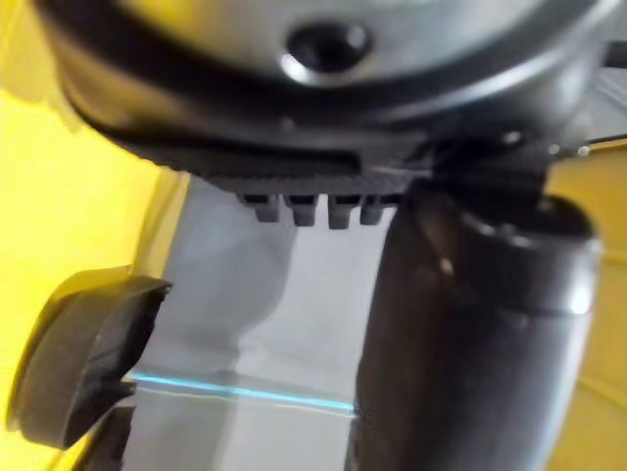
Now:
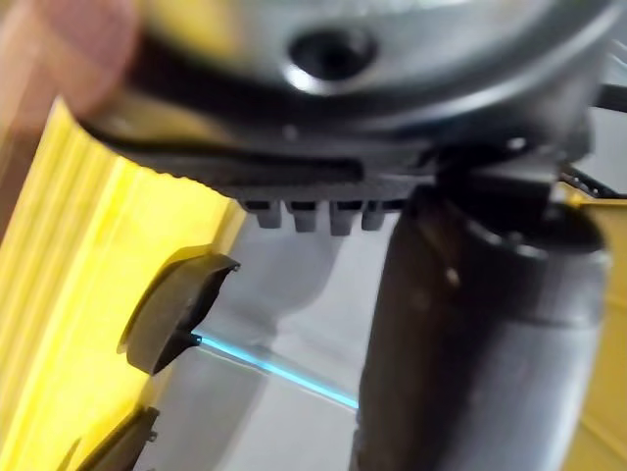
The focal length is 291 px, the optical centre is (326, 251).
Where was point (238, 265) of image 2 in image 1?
[170, 285]
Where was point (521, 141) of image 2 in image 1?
moved
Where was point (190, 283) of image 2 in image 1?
[95, 316]
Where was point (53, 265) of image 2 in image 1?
out of view
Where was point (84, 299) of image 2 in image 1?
out of view
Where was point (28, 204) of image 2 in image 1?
out of view
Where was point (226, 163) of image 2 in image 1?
on the gripper
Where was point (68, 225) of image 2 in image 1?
out of view
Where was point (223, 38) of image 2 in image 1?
moved
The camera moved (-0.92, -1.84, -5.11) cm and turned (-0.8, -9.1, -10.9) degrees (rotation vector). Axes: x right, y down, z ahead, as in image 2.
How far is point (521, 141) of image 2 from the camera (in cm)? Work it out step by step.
Match in image 1: it moved, so can't triangulate
Depth ≈ 5.2 cm
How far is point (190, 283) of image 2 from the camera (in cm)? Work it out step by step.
Match in image 1: (95, 316)
Lens distortion: small
With the camera's turn undone = (95, 316) rotated by (0.8, 9.1, 10.9) degrees = (156, 269)
Shift in x = 156 - 190 = -34 px
Pixels from centre = 156 - 326 = -170 px
Depth = (focal length * move right - pixels from centre * move ahead) / shift = (291 * (-0.92) - (-170) * (-5.11)) / (-34) = (-267.72 - 868.7) / (-34) = -1136.42 / (-34) = 33.4 cm
